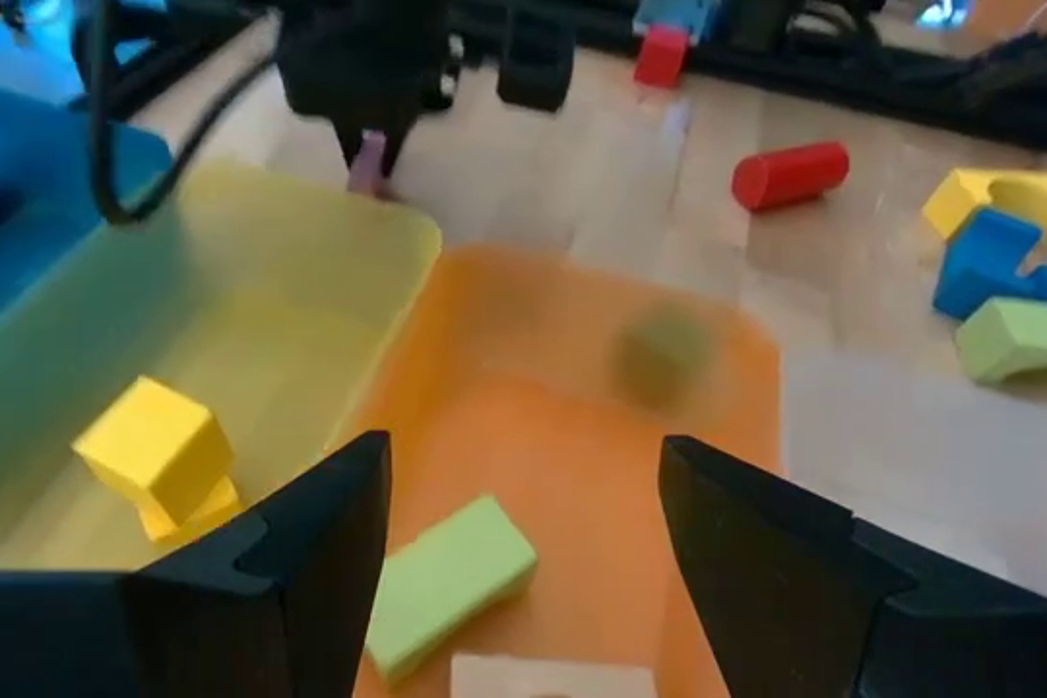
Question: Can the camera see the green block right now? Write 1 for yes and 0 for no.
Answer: 1

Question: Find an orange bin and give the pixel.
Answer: [603, 446]

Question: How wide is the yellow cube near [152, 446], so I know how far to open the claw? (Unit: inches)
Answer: From the image, the width of the yellow cube near [152, 446] is estimated at 1.6 in.

